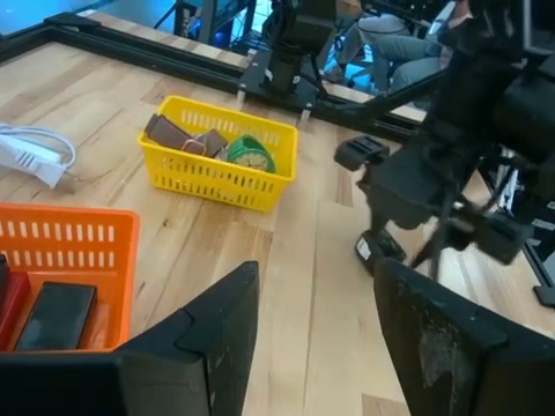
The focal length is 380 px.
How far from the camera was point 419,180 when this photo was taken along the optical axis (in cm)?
28.0

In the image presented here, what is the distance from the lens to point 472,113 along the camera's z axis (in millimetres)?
276

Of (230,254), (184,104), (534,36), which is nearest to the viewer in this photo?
(534,36)

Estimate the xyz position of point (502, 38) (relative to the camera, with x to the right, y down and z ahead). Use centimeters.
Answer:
(14.9, -11.2, 24.3)

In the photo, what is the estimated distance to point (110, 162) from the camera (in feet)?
1.34

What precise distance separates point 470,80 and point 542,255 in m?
0.60

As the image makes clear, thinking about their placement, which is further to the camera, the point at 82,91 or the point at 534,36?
the point at 82,91

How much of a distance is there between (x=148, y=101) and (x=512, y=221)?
0.47 meters

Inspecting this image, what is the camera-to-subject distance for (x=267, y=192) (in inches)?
14.88

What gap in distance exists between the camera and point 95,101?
49.6 centimetres

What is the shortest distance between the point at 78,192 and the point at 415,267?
0.34 m

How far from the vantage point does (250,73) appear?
0.63 meters

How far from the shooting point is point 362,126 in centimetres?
62.1

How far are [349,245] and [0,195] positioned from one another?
33.2cm

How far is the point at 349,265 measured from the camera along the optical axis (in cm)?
37.6

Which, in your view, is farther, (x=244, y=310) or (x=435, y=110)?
(x=435, y=110)

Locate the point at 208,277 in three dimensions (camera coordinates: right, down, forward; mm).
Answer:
(-59, 60, 321)

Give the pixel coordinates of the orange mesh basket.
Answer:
[30,231]
